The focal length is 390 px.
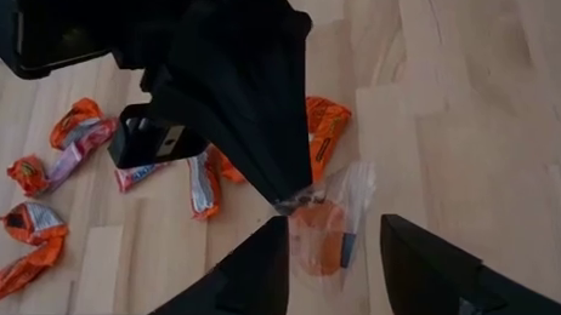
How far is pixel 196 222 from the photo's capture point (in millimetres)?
354

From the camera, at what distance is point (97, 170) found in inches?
16.41

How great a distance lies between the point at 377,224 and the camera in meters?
0.298

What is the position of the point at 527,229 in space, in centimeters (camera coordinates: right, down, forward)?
(16.9, 5.0, 26.1)

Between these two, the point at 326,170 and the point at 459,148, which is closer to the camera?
the point at 459,148

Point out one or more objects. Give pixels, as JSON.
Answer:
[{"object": "clear-wrapped orange sweet", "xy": [326, 225]}]

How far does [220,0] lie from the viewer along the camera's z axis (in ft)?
0.476

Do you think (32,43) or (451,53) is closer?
(32,43)

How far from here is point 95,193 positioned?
40.8cm

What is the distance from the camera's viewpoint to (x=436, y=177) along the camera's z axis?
0.294 metres

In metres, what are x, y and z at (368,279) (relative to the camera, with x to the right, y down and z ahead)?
(0.065, 0.090, 0.287)

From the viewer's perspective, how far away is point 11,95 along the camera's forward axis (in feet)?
1.687

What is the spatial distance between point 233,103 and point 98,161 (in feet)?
1.050

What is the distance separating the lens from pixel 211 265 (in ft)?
1.097

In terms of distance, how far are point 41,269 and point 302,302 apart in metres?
0.271

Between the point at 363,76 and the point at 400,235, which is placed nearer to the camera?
the point at 400,235

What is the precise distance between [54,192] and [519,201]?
442 mm

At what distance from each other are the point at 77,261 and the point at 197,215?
0.143 m
